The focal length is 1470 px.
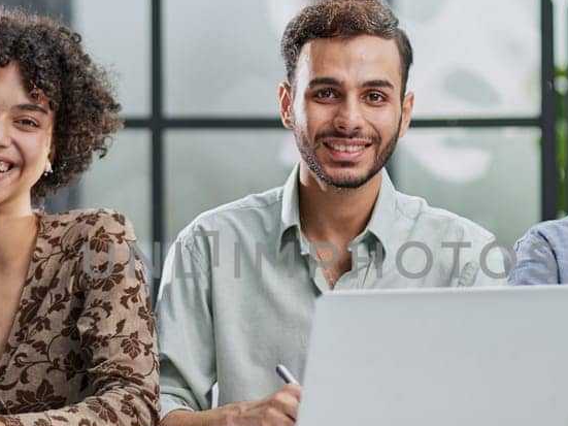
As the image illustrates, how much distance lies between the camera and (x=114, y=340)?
2.21 meters

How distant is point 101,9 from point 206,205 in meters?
0.60

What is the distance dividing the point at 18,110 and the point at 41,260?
0.79ft

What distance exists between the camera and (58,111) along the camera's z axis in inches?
96.1

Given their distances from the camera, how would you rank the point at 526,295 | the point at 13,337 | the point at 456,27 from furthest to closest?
the point at 456,27 → the point at 13,337 → the point at 526,295

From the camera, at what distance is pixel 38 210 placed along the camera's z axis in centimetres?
249

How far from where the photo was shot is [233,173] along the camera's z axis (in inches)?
158

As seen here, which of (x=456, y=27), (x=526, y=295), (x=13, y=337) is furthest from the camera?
(x=456, y=27)

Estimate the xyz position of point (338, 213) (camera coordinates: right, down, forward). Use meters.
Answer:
(0.09, 0.00, 2.52)

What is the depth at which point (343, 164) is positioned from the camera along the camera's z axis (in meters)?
2.45

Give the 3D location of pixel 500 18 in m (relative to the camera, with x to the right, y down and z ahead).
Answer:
(0.59, -0.53, 4.00)

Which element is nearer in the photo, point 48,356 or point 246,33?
point 48,356

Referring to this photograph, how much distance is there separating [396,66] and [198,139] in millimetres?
1555

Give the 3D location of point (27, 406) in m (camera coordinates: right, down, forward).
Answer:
(-0.39, 0.30, 2.25)

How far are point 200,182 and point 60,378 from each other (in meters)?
1.76

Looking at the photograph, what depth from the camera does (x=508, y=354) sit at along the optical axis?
1.57 m

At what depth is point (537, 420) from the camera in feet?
5.41

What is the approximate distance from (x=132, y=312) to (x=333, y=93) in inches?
20.3

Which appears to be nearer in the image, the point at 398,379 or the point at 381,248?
the point at 398,379

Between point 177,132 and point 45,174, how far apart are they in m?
1.47

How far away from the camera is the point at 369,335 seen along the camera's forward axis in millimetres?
1525

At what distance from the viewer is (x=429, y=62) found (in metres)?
4.01

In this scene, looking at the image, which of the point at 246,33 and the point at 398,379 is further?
the point at 246,33
